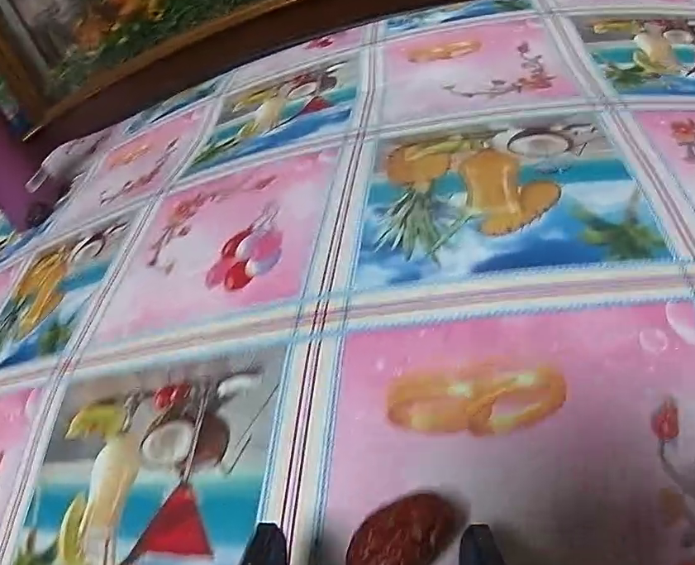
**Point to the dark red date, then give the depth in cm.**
[400, 526], 11.8 cm

